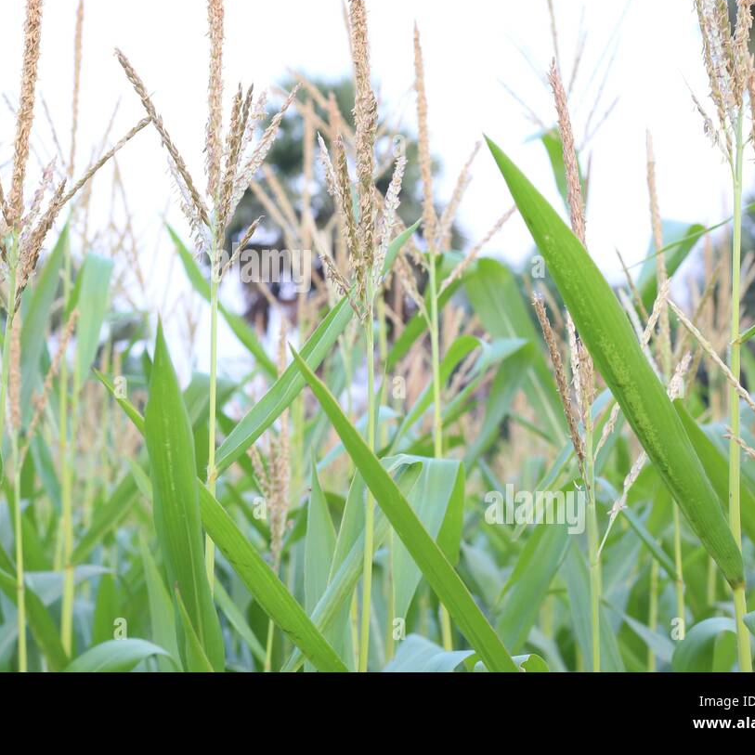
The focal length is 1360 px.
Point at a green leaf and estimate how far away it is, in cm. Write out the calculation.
Position in the image: (626, 368)
Endpoints: (488, 139), (742, 581)
Span in pixels = √((742 − 488)² + (581 − 139)²) = 510 px
Physical span ≈ 37.6 cm
Distance from the camera = focal length × physical span ÷ span in pixels = 1360 × 37.6 ÷ 510 = 100.3 cm
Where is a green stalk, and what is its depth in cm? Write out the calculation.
Position in the image: (736, 376)
Endpoints: (736, 120), (742, 670)
Span in pixels = √((742 − 736)² + (670 − 120)²) = 550 px
Physical span ≈ 42.6 cm
Distance from the camera = focal length × physical span ÷ span in pixels = 1360 × 42.6 ÷ 550 = 105.3 cm
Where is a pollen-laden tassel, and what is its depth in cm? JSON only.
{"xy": [28, 65], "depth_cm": 104.9}
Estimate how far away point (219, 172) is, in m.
1.072
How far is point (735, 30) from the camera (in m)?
1.027
